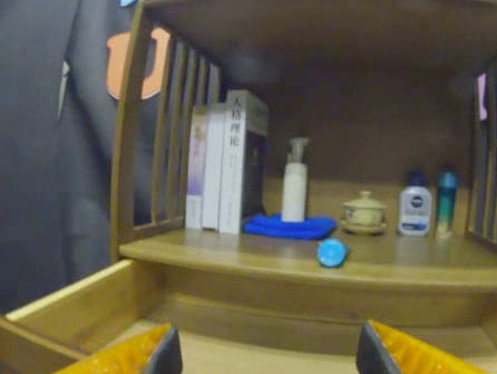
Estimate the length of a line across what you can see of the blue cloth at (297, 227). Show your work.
Actual span ≈ 14.9 cm
Endpoints: (244, 225), (334, 229)
Apparent span = sqrt((334 - 244)^2 + (229 - 225)^2) = 90 px
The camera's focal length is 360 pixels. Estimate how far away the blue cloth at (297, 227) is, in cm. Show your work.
Depth = focal length * actual span / apparent span = 360 * 14.9 / 90 = 59.6 cm
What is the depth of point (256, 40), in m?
0.55
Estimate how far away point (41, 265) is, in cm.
104.7
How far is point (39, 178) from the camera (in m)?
1.04
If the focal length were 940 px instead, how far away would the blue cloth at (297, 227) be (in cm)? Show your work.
Depth = focal length * actual span / apparent span = 940 * 14.9 / 90 = 155.6 cm
